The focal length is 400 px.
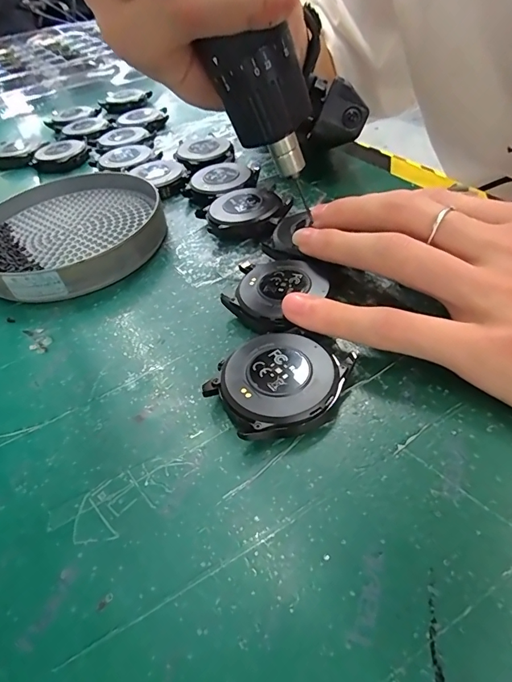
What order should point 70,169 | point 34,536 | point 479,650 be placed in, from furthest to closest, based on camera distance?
point 70,169, point 34,536, point 479,650

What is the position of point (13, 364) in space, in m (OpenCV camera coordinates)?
(-0.111, 0.011, 0.183)

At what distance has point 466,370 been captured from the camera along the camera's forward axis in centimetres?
14.0

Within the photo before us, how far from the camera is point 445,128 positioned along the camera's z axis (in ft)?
1.184

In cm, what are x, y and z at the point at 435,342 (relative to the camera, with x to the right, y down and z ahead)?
(6.3, 0.1, 14.4)

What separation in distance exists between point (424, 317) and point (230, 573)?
0.352 ft

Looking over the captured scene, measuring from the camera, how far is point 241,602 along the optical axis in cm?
10.8

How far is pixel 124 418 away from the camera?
0.156 m

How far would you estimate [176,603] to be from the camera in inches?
4.28

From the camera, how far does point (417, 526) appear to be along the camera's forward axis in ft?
0.387

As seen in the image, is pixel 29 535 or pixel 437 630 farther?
pixel 29 535

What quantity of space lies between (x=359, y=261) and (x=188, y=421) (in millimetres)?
96

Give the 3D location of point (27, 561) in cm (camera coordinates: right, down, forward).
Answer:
(-7.1, 6.9, 12.0)

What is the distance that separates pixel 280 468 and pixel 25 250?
19.9 cm

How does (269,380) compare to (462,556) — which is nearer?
(462,556)

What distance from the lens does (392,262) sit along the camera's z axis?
0.535 feet

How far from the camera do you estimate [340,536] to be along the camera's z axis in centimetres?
11.8

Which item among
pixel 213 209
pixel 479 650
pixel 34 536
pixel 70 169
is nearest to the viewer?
pixel 479 650

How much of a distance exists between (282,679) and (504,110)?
1.203ft

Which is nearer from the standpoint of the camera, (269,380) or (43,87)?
(269,380)

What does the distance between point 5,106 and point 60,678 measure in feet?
1.833

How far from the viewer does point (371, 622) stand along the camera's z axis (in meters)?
0.102

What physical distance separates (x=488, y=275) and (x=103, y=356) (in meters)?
0.158
